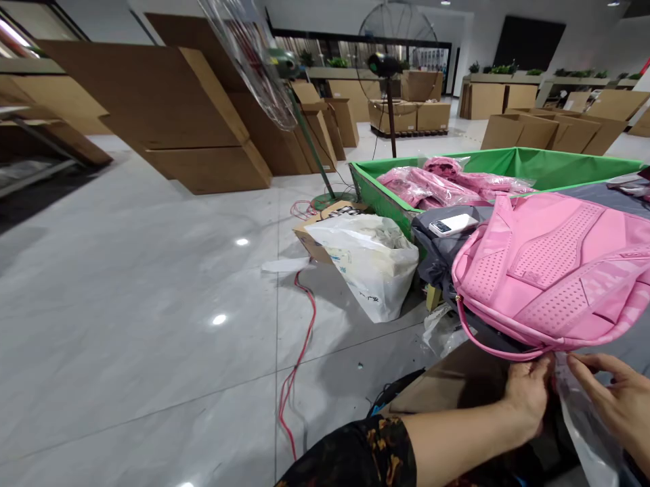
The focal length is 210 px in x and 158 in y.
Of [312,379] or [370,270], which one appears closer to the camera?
[370,270]

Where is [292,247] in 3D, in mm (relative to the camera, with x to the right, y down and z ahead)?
(-208, 43, 1772)

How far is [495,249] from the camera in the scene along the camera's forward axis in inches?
12.50

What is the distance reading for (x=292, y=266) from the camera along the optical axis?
1603mm

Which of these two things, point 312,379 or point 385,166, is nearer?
point 312,379

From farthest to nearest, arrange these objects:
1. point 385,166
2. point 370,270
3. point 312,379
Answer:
1. point 385,166
2. point 312,379
3. point 370,270

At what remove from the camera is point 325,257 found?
5.150 ft

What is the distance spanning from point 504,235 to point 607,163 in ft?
5.967

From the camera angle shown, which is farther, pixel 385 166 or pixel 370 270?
pixel 385 166

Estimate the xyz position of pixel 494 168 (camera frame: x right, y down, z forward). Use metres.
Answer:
(1.681, -1.087, 1.776)

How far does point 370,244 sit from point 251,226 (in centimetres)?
160.4

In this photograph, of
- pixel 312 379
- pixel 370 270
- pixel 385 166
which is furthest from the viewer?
pixel 385 166

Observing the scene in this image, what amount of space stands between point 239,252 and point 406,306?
1386mm

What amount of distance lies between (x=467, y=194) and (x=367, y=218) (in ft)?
2.061

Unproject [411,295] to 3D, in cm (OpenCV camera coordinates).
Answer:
(46.3, 39.8, 114.0)

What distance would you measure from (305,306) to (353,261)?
1.858 ft

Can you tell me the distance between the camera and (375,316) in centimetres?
102.5

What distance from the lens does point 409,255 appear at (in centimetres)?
75.4

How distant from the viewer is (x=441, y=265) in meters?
0.501

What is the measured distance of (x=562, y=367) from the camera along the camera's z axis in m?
0.196

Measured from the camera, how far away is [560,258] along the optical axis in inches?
11.18

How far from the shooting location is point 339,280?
1.398m

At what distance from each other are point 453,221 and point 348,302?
0.901m
